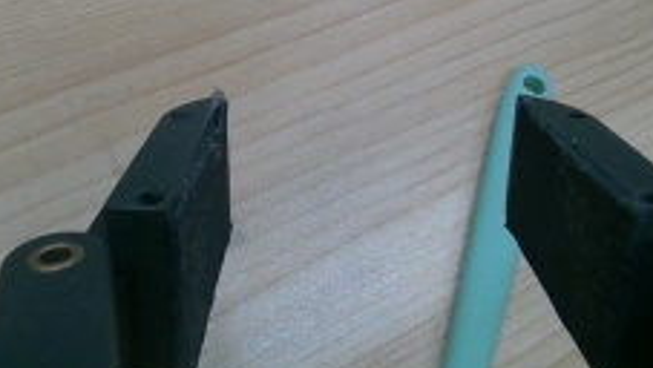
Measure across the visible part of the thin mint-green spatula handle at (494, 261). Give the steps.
Actual size ≈ 1.3 cm
Opposite edges: (465, 256), (515, 266)
Apparent size = √((515 - 465)² + (266 - 256)²) = 51 px
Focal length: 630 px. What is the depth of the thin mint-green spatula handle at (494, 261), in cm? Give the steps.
Distance from the camera = focal length · actual size / apparent size = 630 · 1.3 / 51 = 16.1 cm
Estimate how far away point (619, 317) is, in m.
0.074
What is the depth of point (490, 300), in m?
0.155
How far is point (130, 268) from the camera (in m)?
0.073
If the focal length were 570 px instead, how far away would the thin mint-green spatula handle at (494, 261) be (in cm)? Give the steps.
Distance from the camera = focal length · actual size / apparent size = 570 · 1.3 / 51 = 14.5 cm
